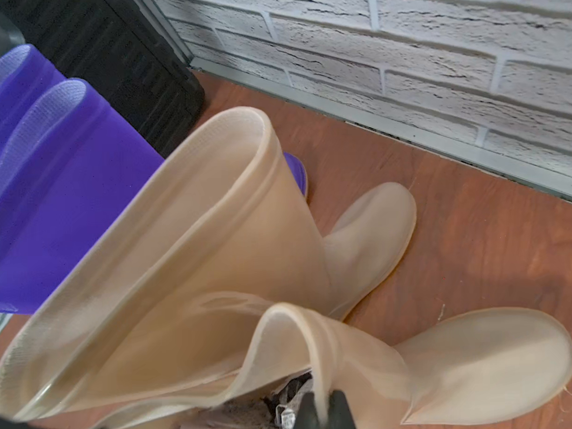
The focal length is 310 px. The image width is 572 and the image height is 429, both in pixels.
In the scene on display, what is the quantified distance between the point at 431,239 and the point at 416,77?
17.4 cm

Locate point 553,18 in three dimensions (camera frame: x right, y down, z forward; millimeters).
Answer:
(202, -138, 220)

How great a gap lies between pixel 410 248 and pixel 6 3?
50.4 centimetres

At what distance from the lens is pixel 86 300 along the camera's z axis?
168mm

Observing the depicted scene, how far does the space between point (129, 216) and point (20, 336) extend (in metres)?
0.072

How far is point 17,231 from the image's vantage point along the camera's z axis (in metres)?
0.232

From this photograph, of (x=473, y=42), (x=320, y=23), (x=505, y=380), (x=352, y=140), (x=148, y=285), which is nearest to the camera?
(x=148, y=285)

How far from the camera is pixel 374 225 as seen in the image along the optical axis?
355 mm

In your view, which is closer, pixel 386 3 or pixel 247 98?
pixel 386 3

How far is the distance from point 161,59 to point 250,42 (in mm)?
133

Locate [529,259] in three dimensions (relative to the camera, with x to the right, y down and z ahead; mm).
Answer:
(257, 44, 298)

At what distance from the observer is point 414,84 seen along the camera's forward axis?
14.29 inches

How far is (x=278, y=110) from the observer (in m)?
0.507

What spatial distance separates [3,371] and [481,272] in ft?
1.227

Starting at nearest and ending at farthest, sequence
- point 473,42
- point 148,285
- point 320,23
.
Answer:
1. point 148,285
2. point 473,42
3. point 320,23

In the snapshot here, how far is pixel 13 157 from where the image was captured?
241 mm

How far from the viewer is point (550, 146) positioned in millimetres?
305

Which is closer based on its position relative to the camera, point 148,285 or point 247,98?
point 148,285

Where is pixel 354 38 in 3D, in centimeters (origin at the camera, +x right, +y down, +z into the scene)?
(8.3, -19.0, 36.8)

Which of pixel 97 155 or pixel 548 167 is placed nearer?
pixel 97 155

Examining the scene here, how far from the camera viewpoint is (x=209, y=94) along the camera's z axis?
588 mm

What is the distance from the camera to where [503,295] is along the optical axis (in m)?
0.297

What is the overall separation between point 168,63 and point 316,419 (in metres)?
0.532
